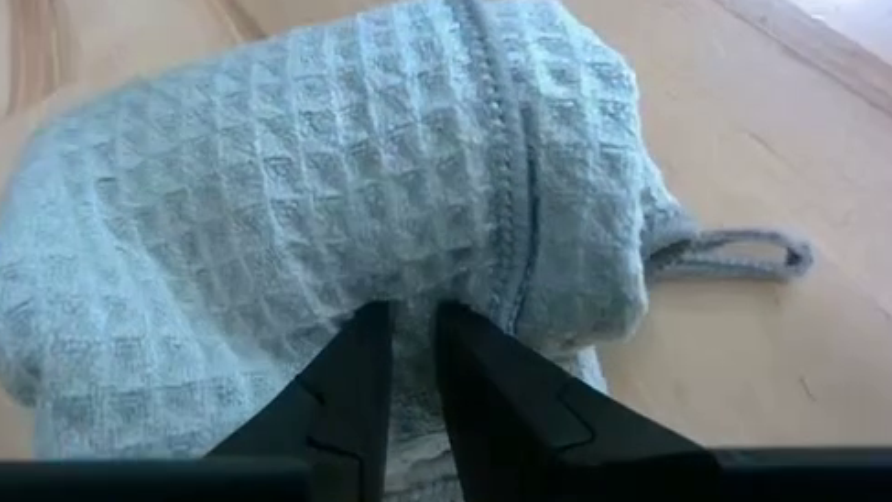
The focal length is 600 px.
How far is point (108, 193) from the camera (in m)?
0.108
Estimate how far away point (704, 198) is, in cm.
13.0
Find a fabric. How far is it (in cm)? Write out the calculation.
Pixel: (394, 156)
Edge pixels: (9, 390), (658, 174)
Size in the image = sqrt((658 - 9)**2 + (390 - 174)**2) = 684 px
Actual size ~ 11.8 cm
Distance = focal length * actual size / size in the image = 600 * 11.8 / 684 = 10.4 cm
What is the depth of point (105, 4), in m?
0.222
